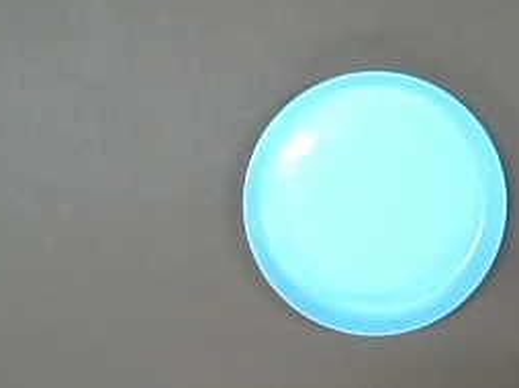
In reality, the light blue plate is 7 inches wide.
